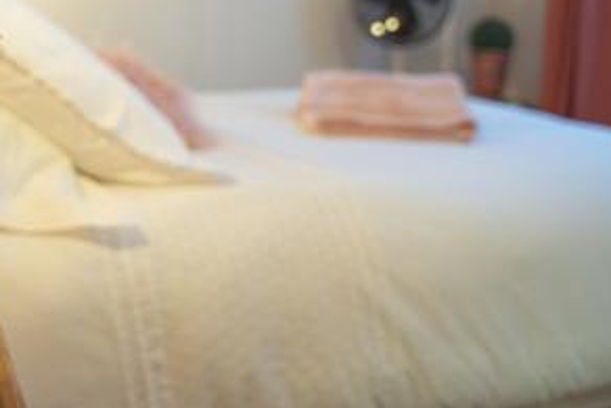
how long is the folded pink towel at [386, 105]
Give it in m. 0.33m
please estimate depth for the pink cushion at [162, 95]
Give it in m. 1.64m
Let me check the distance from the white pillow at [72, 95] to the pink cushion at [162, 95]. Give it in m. 0.33m
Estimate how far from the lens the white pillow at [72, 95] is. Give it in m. 1.32m
